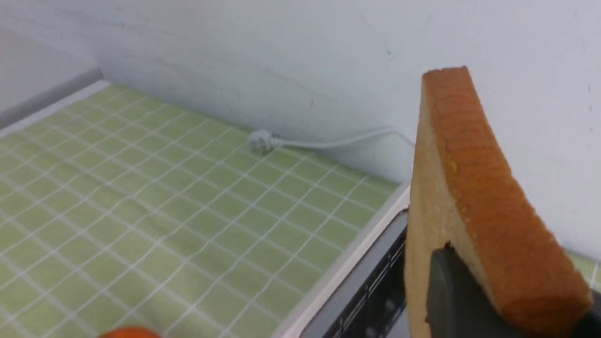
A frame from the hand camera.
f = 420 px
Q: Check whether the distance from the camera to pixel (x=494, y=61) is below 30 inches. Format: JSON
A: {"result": true}
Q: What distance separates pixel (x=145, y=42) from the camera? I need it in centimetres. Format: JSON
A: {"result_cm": 72.6}
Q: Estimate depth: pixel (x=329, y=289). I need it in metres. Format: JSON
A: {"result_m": 0.280}
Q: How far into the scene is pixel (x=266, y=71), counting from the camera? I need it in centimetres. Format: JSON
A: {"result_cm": 59.8}
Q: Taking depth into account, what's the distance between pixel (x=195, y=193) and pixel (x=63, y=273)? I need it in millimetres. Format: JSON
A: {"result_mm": 184}
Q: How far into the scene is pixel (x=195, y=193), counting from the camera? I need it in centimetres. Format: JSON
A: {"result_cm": 60.0}
